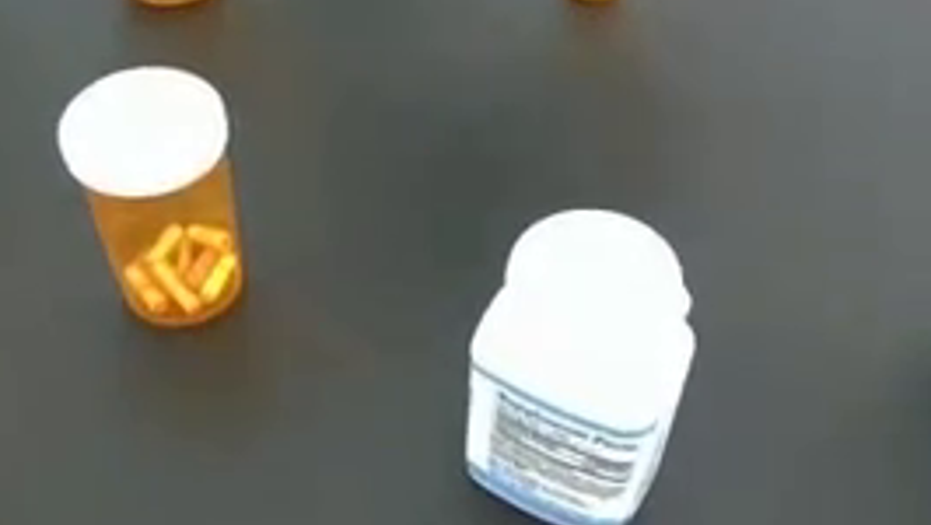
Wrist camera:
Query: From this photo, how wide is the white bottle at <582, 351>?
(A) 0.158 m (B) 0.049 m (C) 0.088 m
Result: B
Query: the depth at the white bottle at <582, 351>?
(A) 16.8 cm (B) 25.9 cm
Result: B
